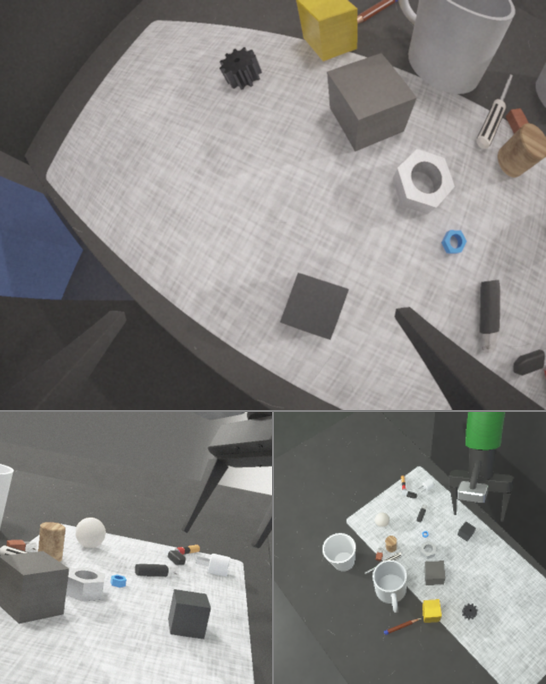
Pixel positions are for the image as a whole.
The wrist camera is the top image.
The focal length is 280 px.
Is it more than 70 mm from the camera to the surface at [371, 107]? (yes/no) yes
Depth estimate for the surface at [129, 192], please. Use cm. 25.0
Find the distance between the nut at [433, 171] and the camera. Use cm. 18.3
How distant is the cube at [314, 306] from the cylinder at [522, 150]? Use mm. 188
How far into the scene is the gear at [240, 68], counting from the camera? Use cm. 23.0
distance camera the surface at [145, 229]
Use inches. 9.2
